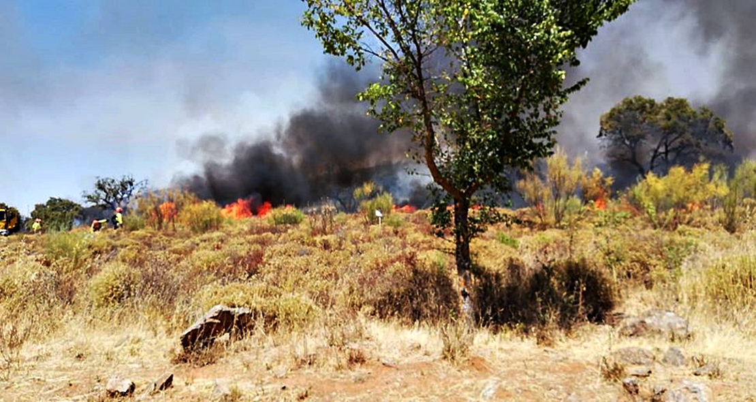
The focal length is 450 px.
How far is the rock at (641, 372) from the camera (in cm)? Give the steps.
Opposite edges: (627, 372), (652, 372)
Physical span ≈ 28.4 cm
Apparent span = 652 - 627 = 25 px
Distance = focal length × physical span / apparent span = 450 × 28.4 / 25 = 511.2 cm
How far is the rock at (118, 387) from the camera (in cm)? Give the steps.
Opposite edges: (104, 388), (135, 385)
Physical span ≈ 32.8 cm
Apparent span = √((135 - 104)² + (388 - 385)²) = 31 px
Distance = focal length × physical span / apparent span = 450 × 32.8 / 31 = 476.1 cm
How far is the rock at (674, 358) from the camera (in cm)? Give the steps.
Opposite edges: (662, 359), (685, 359)
Physical span ≈ 28.1 cm
Apparent span = 685 - 662 = 23 px
Distance = focal length × physical span / apparent span = 450 × 28.1 / 23 = 549.8 cm
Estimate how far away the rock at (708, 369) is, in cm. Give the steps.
Opposite edges: (693, 371), (720, 374)
Physical span ≈ 30.4 cm
Apparent span = √((720 - 693)² + (374 - 371)²) = 27 px
Distance = focal length × physical span / apparent span = 450 × 30.4 / 27 = 506.7 cm
